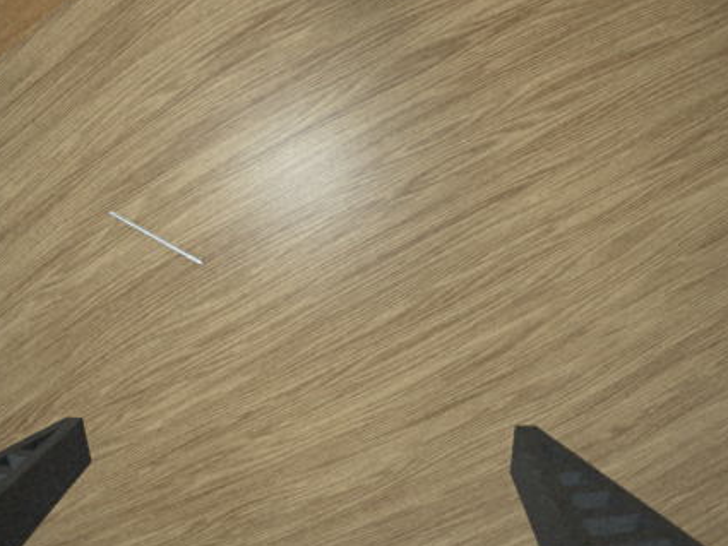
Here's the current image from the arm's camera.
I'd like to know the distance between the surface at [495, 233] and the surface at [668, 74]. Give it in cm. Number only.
18.8
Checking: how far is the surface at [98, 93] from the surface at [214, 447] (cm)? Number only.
30.0
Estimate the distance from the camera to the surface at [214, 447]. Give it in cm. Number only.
44.3
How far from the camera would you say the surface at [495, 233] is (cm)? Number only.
39.9
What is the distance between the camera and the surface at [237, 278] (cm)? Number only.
40.9
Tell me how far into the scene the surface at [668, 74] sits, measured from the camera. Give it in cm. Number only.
36.7
